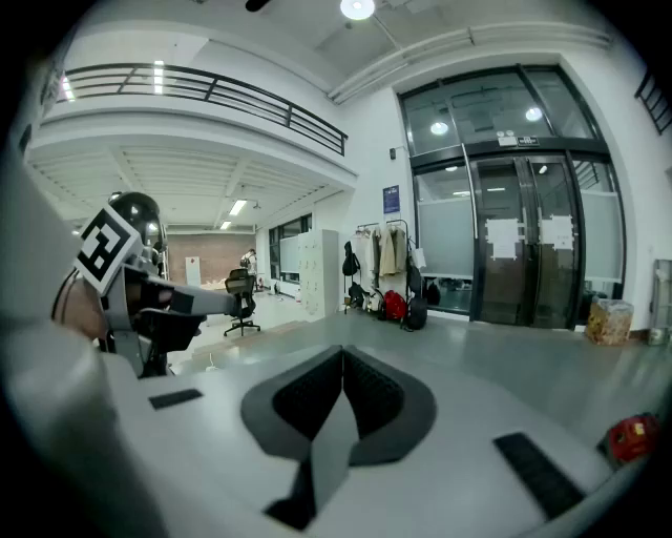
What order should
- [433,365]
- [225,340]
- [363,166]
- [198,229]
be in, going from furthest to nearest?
[198,229] → [363,166] → [225,340] → [433,365]

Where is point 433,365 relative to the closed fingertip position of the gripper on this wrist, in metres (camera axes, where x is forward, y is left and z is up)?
(1.148, -0.886, -0.882)

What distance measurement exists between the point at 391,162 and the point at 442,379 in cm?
315.3

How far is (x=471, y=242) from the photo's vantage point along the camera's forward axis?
200.7 centimetres

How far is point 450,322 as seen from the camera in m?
2.106

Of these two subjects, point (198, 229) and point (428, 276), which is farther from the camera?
point (198, 229)

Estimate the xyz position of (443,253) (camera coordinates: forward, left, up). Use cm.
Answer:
(233.5, -167.7, 22.7)

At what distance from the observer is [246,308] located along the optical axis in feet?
7.954

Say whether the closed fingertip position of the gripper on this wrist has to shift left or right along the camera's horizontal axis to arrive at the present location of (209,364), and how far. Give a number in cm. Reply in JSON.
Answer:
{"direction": "left", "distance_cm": 141.6}

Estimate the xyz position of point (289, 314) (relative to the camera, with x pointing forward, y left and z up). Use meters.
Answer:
(3.501, 1.207, -1.096)

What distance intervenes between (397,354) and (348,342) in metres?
0.611

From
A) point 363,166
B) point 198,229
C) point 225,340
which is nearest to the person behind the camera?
point 225,340

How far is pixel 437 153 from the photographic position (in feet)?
6.869

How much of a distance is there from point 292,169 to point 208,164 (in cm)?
150.1

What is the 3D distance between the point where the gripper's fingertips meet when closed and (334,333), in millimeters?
2154

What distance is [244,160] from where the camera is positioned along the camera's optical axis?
1.921 meters

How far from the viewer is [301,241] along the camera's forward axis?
3573 millimetres

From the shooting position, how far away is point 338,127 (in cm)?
299.9

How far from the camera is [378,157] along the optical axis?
259.1cm

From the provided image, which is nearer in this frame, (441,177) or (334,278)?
(441,177)

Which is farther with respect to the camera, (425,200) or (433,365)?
(425,200)

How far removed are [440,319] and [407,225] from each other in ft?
5.260

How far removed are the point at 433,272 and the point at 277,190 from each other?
3.781 m

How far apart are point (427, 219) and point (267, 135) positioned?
2771 millimetres

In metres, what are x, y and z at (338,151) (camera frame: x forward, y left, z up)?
(2.952, 0.057, 2.475)

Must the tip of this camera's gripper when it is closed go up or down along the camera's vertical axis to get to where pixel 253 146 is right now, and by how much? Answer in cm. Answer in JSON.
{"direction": "up", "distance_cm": 156.8}

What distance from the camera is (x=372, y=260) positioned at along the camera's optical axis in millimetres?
2362
